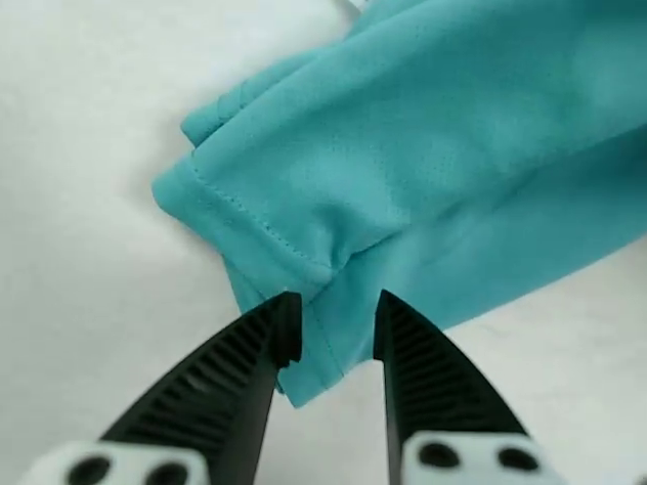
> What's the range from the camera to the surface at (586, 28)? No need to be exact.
5 in
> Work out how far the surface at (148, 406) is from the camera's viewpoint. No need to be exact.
3 in
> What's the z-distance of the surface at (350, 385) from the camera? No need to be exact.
7 in
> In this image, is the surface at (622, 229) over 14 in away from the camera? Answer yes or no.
no
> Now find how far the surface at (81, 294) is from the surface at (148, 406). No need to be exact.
4 in
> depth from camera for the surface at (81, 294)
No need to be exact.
7 in
